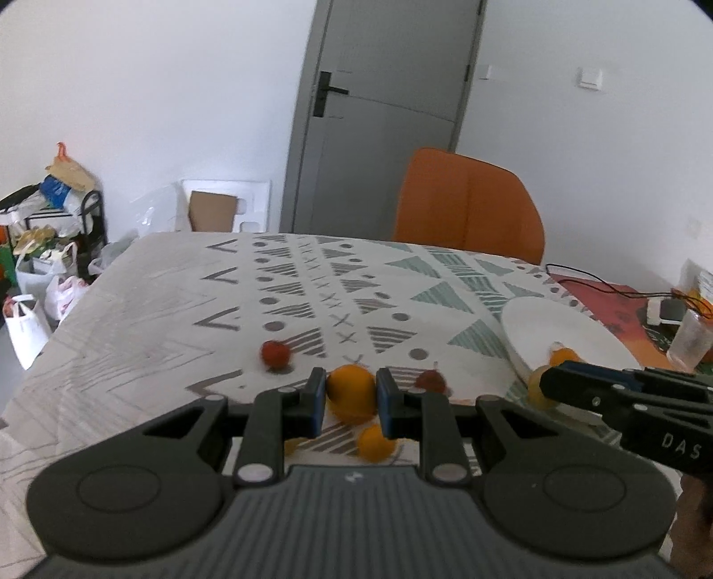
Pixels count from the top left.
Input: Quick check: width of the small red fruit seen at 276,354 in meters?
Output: 0.023 m.
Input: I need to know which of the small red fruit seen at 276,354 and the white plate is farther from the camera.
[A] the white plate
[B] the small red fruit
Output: A
